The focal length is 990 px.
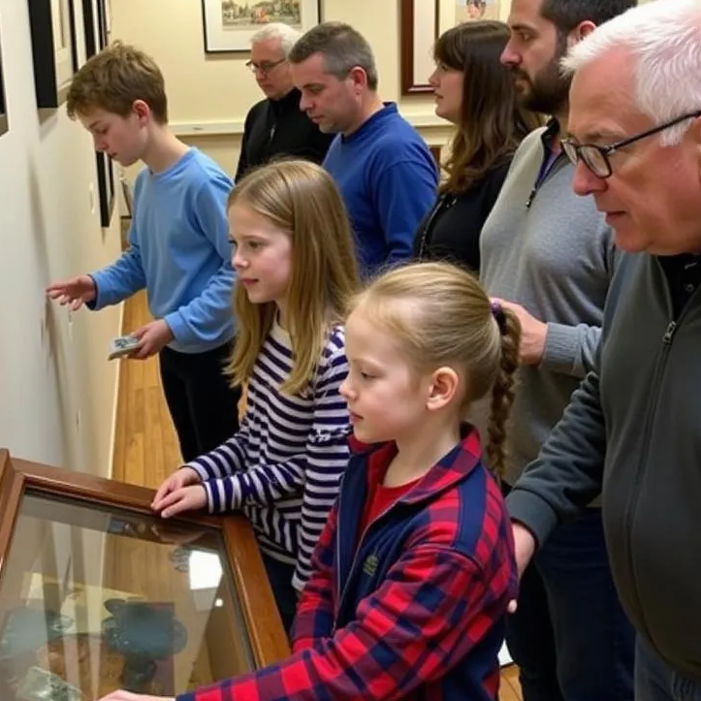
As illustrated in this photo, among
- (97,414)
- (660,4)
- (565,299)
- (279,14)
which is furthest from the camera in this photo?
(279,14)

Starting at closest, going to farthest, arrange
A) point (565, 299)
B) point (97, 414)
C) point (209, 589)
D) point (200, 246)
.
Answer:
point (209, 589)
point (565, 299)
point (200, 246)
point (97, 414)

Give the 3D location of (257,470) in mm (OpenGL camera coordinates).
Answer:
(-150, -193, -1598)

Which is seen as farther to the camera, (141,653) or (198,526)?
(198,526)

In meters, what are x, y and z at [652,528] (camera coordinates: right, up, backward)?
(0.37, -0.22, -1.22)

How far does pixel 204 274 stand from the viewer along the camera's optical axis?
2602 millimetres

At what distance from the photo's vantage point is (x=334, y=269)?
5.45 feet

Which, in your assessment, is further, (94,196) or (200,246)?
(94,196)

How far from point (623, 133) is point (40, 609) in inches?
36.7

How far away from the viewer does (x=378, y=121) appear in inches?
109

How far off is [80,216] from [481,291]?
2.13m

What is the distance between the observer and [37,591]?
1.32 metres

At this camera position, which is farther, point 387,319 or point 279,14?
point 279,14

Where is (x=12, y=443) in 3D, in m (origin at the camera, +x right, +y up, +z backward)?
(-0.55, -0.15, -1.60)

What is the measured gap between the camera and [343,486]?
1290 mm

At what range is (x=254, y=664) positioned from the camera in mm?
1176

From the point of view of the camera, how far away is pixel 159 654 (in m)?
1.29

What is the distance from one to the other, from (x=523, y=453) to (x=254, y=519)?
19.7 inches

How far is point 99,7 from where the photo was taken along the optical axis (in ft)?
16.0

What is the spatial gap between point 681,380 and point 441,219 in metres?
1.11

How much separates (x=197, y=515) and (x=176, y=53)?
657cm

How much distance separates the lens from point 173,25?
24.6ft

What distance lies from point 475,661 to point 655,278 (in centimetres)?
52
